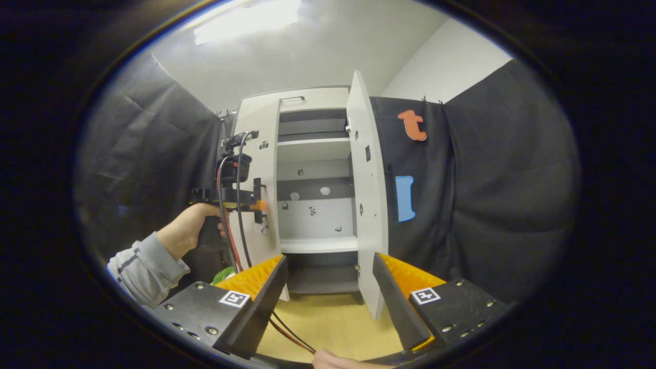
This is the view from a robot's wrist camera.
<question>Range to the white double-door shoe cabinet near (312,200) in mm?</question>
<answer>779 mm.</answer>
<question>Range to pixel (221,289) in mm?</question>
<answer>64 mm.</answer>
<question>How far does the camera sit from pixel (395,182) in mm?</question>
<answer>824 mm.</answer>
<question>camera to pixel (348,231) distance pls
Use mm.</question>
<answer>771 mm.</answer>
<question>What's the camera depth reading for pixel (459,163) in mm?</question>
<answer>721 mm.</answer>
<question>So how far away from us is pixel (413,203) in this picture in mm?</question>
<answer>817 mm.</answer>
